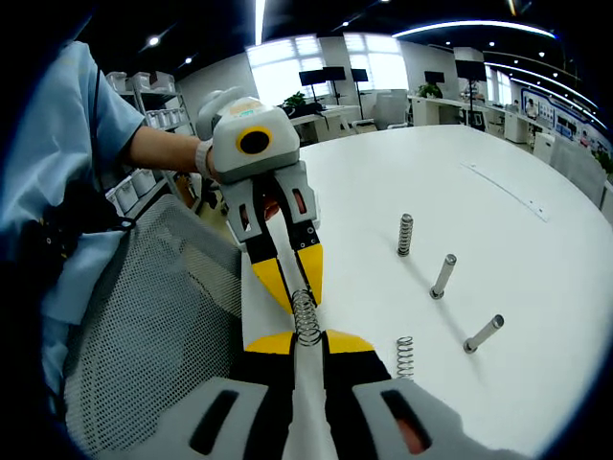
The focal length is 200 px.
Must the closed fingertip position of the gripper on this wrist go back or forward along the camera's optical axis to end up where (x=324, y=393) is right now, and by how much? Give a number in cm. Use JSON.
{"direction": "forward", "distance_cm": 2.1}

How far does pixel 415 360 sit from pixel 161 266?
0.310 meters

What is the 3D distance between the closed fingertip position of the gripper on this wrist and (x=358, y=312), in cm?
9.7

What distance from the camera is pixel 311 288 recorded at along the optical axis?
0.516 ft

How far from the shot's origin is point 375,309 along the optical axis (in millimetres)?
204

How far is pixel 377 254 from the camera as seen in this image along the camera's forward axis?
264 millimetres

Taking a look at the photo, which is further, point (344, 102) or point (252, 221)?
point (344, 102)

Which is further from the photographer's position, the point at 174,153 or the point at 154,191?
the point at 154,191

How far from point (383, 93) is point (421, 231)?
109.00 inches

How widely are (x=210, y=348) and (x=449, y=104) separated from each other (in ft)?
14.531

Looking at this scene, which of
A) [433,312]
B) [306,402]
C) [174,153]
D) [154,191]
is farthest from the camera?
[154,191]

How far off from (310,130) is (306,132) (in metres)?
0.269

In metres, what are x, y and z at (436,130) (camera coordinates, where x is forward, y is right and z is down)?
(0.708, 0.584, -0.495)

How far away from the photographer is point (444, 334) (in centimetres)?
15.6

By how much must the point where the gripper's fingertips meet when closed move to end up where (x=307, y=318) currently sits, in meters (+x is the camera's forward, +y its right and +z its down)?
(0.008, -0.006, -0.005)

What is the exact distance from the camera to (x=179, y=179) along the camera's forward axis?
2.012m

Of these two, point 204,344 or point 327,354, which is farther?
point 204,344

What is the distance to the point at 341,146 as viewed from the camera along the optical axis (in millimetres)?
674

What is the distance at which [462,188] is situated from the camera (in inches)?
13.24

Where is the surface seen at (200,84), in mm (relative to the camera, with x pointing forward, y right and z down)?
(3063, -2462, -3433)

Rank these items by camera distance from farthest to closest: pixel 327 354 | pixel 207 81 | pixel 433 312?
1. pixel 207 81
2. pixel 433 312
3. pixel 327 354

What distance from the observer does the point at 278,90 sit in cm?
355.0

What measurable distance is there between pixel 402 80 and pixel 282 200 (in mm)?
5726

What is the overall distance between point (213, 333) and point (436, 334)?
10.42 inches

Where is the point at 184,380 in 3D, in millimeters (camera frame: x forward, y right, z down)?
(139, -131, 149)

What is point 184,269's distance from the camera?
24.5cm

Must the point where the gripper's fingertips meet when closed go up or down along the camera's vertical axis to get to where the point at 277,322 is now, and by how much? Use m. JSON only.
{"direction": "down", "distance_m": 0.037}
